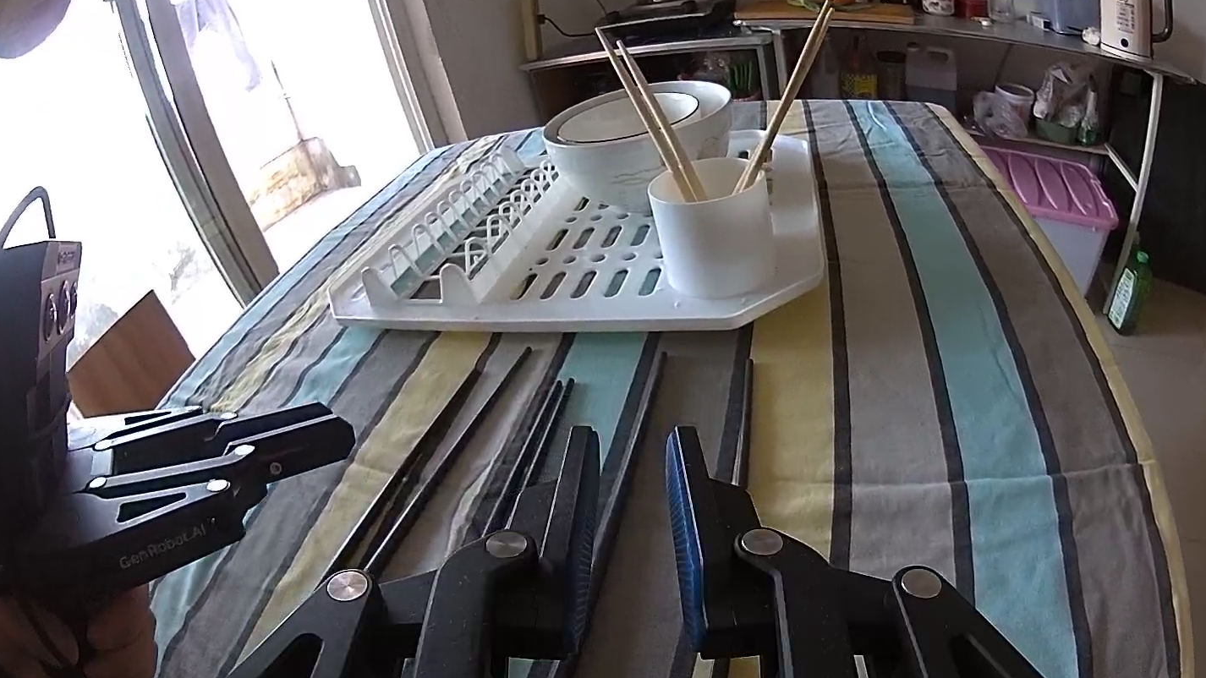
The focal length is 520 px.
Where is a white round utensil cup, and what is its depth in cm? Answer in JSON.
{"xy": [714, 243], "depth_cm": 27.2}
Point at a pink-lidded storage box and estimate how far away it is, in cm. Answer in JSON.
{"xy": [1061, 194], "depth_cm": 96.1}
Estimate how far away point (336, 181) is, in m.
3.258
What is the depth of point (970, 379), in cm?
21.9
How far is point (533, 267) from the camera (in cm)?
37.5
